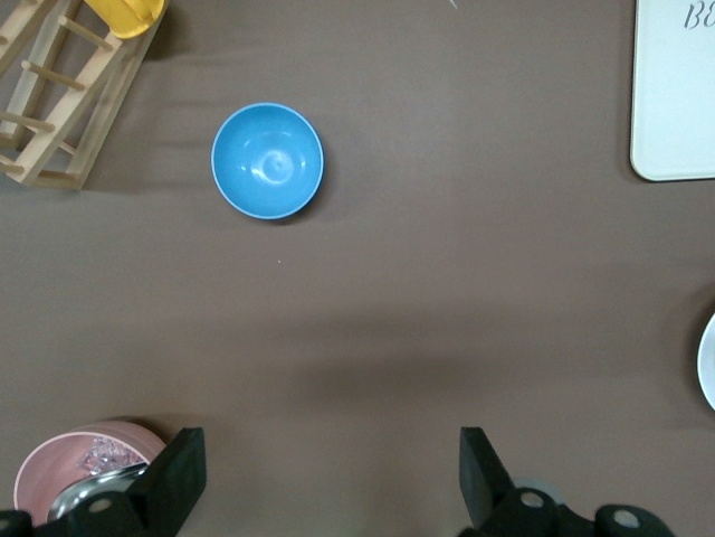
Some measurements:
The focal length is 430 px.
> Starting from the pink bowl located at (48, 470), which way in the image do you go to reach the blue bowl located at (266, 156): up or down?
up
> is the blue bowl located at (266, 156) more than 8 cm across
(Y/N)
Y
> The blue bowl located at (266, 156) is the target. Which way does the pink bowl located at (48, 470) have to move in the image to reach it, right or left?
right
